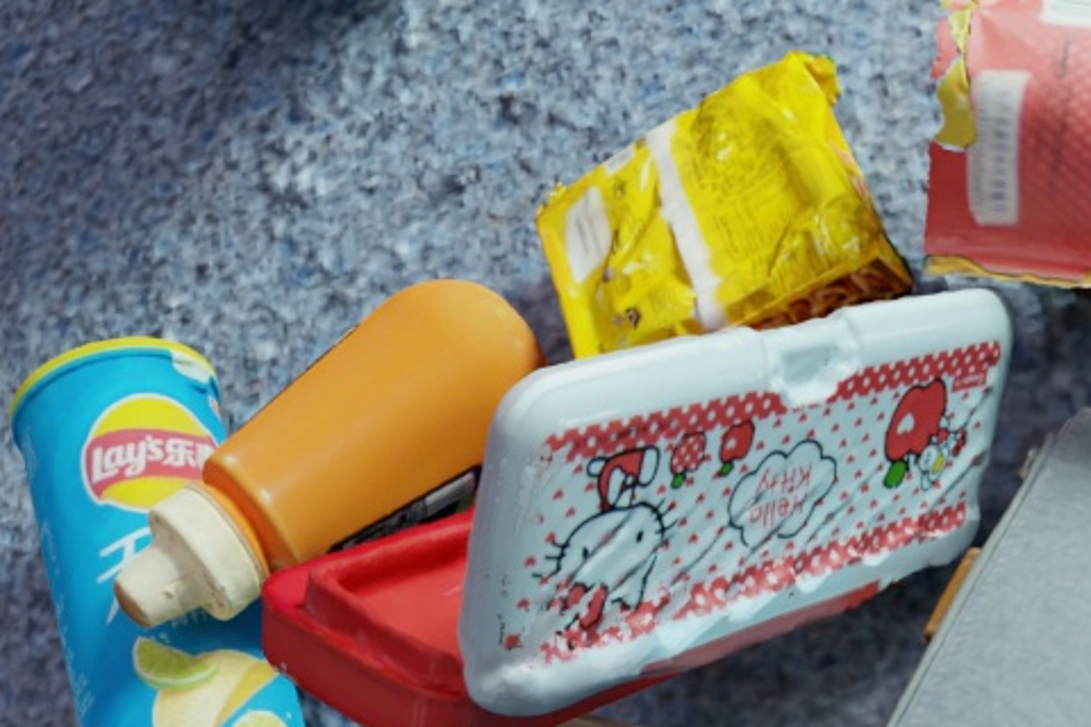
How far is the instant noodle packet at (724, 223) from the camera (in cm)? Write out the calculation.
Endpoints: (550, 278), (863, 176)
Physical size ≈ 10.1 cm
Size in pixels = √((863 − 550)² + (278 − 176)²) = 329 px
Focal length ≈ 2090 px
Distance from the camera = focal length × physical size ÷ size in pixels = 2090 × 10.1 ÷ 329 = 64.2 cm
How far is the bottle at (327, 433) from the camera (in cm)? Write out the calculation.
Endpoints: (146, 627), (511, 306)
Physical size ≈ 15.0 cm
Size in pixels = √((511 − 146)² + (627 − 306)²) = 486 px
Distance from the camera = focal length × physical size ÷ size in pixels = 2090 × 15.0 ÷ 486 = 64.5 cm
